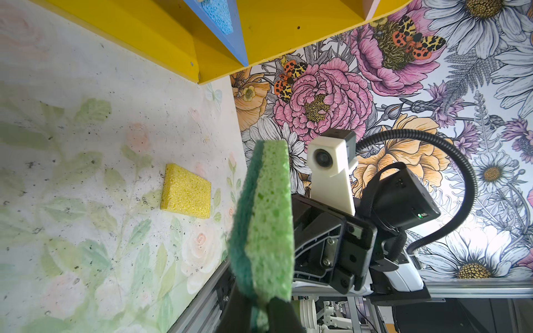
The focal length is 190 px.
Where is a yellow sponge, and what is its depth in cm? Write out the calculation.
Pixel: (186, 190)
Endpoints: (184, 214), (190, 172)
Span in pixels = sqrt((190 - 184)**2 + (214 - 172)**2) = 42 px
Actual span ~ 7.7 cm
Distance from the camera = focal length * actual span / span in pixels = 190 * 7.7 / 42 = 34.8 cm
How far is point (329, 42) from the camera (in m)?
0.696
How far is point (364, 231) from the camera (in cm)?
18.1
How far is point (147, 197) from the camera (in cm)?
28.8
